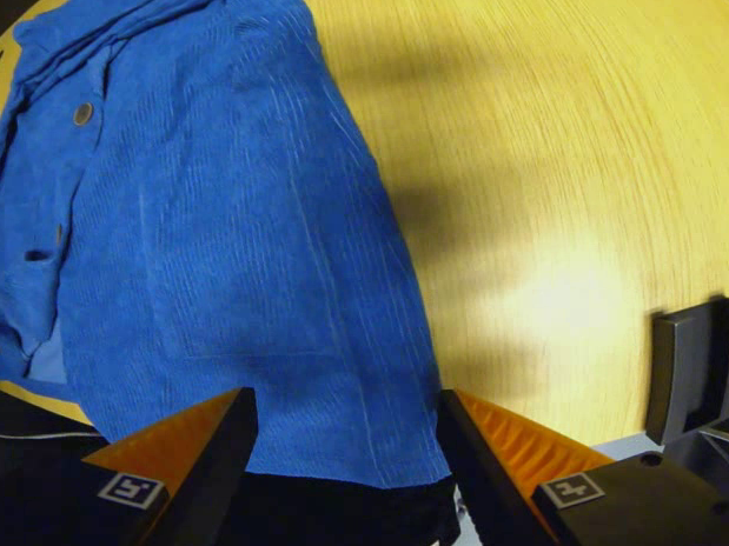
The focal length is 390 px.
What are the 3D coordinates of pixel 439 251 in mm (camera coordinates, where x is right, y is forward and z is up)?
(35, 173, 11)

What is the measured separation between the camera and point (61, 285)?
213 mm

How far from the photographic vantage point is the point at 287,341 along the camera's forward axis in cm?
18.2

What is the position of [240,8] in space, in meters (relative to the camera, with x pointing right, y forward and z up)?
(-0.072, 0.170, 0.185)

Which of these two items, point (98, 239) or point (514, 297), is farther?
point (98, 239)

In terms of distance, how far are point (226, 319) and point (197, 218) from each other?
67 mm

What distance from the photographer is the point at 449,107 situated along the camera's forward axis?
0.17 metres

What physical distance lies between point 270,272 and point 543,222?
13.5 cm

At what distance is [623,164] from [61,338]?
0.38m

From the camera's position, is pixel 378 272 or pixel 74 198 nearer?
pixel 378 272

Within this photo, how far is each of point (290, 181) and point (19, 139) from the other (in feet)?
1.20

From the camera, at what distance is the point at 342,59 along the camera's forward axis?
181 mm

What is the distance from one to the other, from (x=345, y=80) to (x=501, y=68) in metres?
0.09

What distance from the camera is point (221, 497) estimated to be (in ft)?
0.29

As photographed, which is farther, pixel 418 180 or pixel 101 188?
pixel 101 188

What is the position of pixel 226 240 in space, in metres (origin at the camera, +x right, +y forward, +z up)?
(-0.073, 0.190, 0.019)

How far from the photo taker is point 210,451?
9.7cm

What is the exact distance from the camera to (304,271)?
0.18 metres

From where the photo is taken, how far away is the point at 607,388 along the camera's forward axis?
0.509ft

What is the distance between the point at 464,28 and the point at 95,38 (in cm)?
30.3

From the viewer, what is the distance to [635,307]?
15.1 cm
